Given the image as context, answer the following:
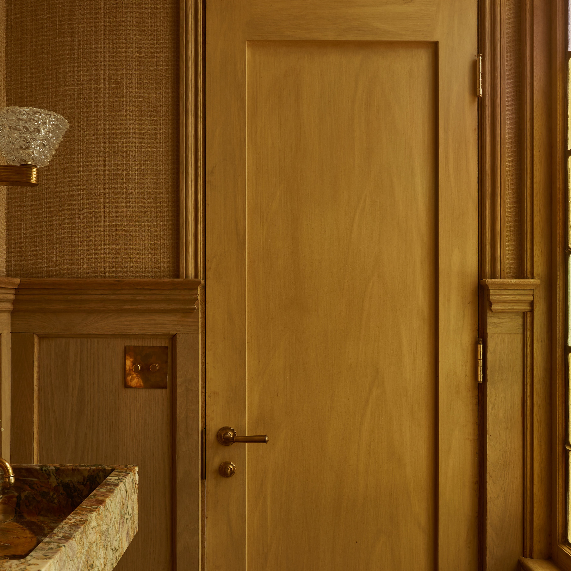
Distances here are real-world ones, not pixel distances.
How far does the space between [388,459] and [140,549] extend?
2.60 feet

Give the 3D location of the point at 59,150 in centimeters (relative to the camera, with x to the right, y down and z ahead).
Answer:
(-70, -42, 200)

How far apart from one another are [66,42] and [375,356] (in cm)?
136

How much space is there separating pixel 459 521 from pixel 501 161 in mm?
1100

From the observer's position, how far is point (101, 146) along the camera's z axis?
1.99 meters

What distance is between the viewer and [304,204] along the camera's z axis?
1996mm

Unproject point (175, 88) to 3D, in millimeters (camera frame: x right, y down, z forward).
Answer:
(-338, -606, 1994)

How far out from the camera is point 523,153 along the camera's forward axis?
77.6 inches

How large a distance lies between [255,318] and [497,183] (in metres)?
0.84

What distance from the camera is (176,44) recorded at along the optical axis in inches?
78.5

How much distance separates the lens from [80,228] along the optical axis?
1994 mm

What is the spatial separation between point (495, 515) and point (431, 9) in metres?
1.54

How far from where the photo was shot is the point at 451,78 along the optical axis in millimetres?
1984

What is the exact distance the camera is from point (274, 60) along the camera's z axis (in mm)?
2008

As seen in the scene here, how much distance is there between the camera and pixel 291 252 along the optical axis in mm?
1993

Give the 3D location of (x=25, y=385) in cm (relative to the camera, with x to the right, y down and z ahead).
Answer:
(-79, 30, 197)

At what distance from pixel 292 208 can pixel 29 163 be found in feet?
2.50

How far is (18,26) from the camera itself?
78.8 inches
